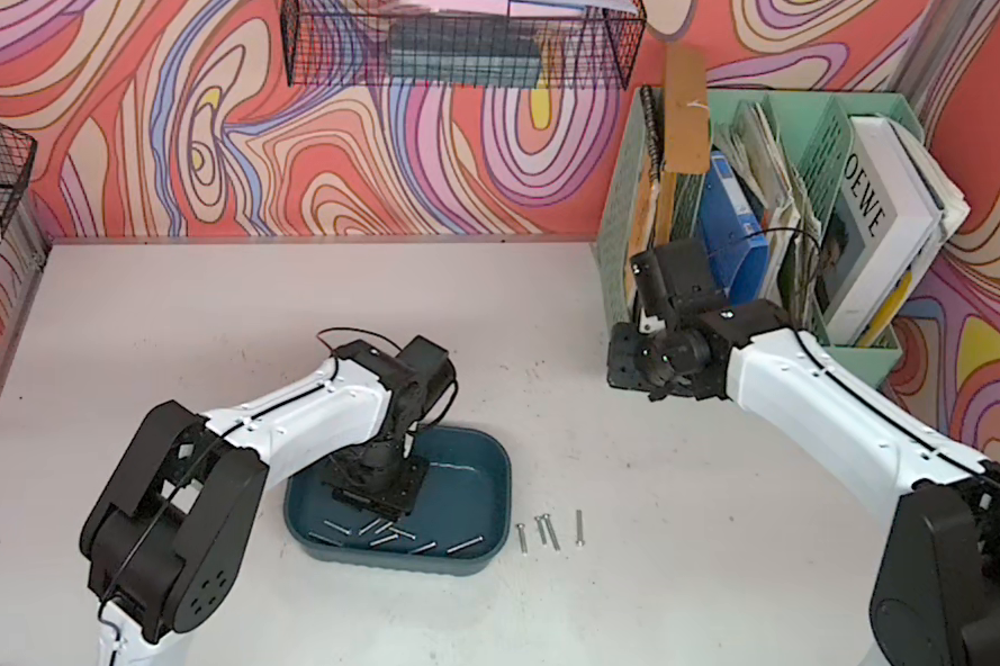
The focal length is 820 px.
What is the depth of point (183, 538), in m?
0.52
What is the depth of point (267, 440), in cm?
56.6
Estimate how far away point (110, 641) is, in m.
0.57
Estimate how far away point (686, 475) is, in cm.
99.2
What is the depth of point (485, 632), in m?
0.87
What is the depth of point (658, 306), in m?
0.74
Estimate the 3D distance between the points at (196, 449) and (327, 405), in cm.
11.0
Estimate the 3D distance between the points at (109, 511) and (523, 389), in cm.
62.7
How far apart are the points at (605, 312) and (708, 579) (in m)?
0.39
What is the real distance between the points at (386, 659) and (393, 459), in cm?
22.0
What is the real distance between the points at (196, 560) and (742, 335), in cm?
43.0
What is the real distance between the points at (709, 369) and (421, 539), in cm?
40.7
